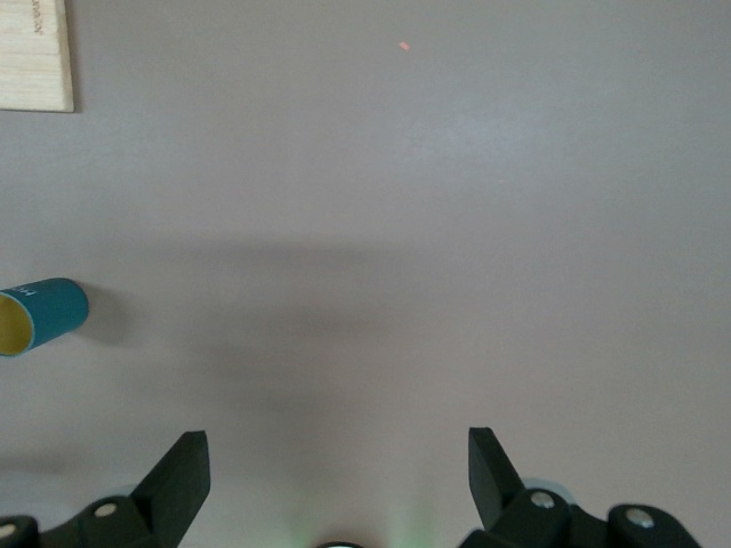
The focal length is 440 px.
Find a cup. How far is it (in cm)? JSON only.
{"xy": [40, 319], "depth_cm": 52.6}
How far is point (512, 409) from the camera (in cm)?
59.9
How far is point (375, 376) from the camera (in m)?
0.604
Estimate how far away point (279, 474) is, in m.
0.649
